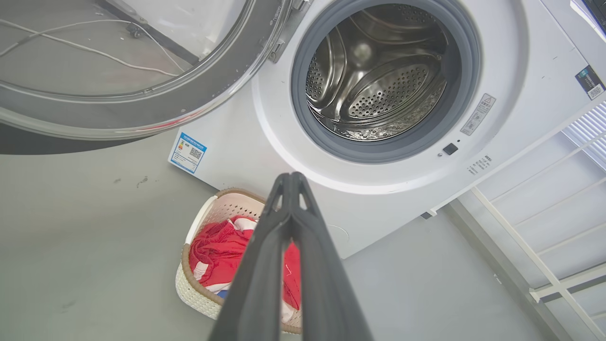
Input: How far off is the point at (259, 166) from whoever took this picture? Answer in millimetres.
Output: 573 millimetres
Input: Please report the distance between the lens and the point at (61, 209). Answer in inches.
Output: 18 inches
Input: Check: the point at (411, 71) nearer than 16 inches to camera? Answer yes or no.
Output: no
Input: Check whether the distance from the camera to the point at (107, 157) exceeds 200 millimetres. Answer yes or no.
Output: yes
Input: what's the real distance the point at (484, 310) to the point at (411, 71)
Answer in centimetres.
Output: 119 centimetres
